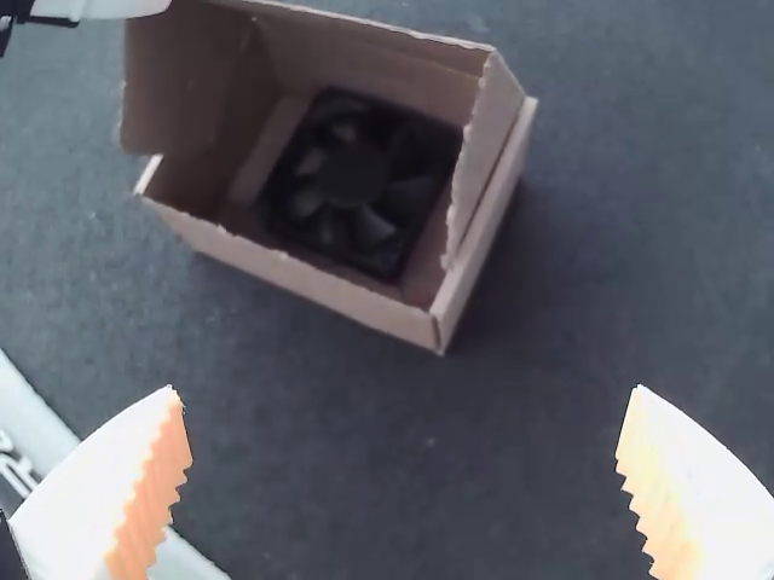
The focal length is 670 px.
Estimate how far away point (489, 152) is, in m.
0.30
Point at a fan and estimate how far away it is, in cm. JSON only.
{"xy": [360, 174], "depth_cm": 37.6}
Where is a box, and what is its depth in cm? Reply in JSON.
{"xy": [226, 73], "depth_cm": 34.8}
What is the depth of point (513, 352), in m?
0.38
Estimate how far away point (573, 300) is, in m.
0.38
